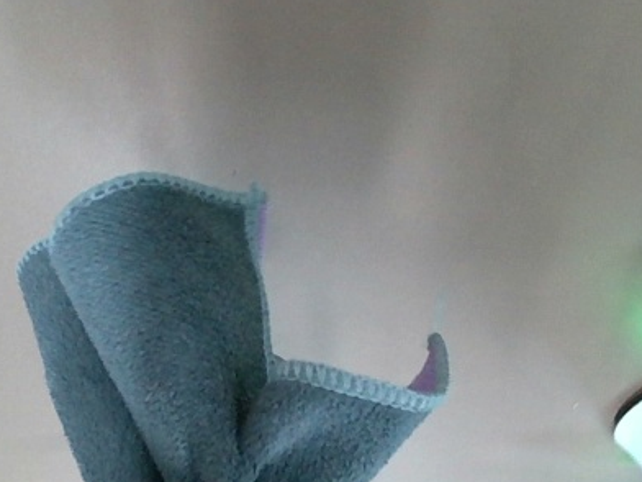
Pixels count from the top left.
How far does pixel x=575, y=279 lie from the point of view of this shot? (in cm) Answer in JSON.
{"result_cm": 59.7}

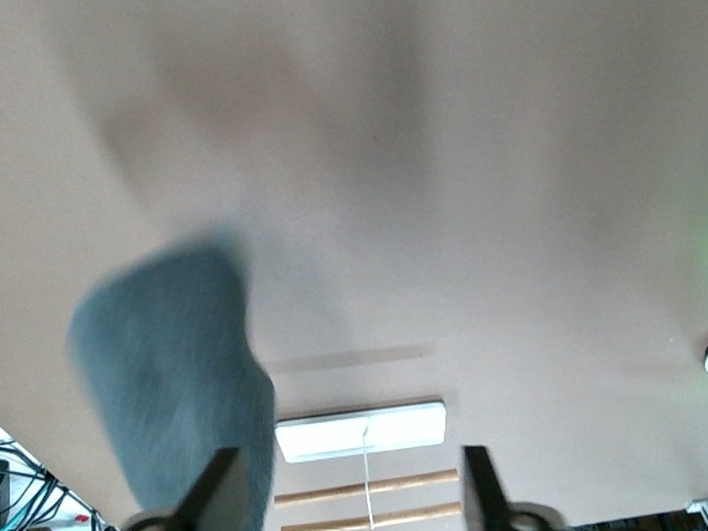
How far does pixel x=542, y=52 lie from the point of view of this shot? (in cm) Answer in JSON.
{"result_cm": 40.9}

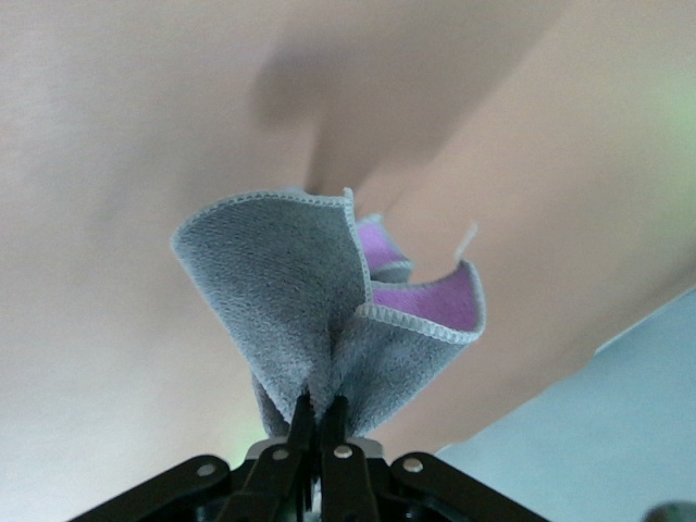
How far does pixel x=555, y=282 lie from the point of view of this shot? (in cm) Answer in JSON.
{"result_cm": 44.0}

